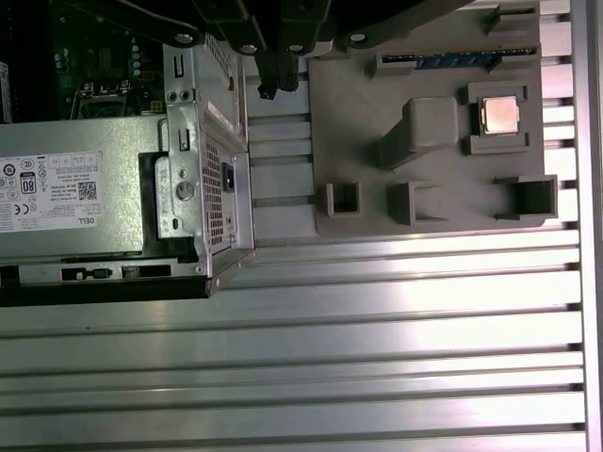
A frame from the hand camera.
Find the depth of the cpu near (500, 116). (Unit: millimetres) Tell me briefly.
It's about 340 millimeters away.
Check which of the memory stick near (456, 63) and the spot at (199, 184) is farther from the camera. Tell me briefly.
The memory stick near (456, 63), by depth.
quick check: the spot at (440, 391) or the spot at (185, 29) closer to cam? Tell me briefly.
Pretty sure it's the spot at (185, 29).
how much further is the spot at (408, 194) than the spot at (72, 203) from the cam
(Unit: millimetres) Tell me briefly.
Around 111 millimeters deeper.
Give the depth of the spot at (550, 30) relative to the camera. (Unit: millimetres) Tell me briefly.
The depth is 355 millimeters.
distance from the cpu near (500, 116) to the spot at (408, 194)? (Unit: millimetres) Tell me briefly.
roughly 119 millimeters
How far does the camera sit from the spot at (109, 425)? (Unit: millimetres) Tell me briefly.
The camera is 375 millimeters from the spot at (109, 425).
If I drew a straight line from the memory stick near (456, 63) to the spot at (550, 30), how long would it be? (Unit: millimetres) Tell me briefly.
It comes to 105 millimeters.
